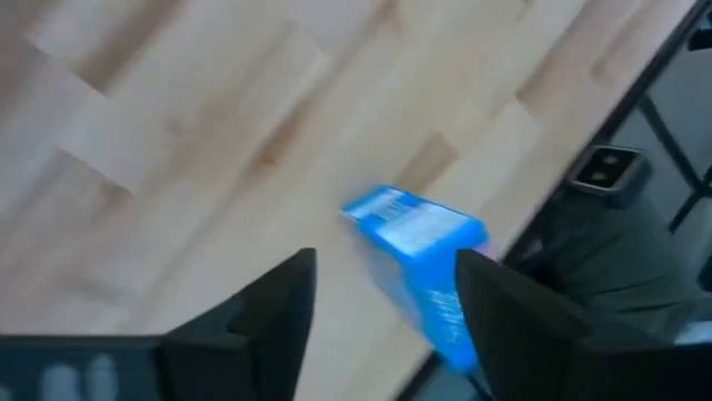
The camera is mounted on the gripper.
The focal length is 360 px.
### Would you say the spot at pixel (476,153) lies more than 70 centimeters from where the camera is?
No.

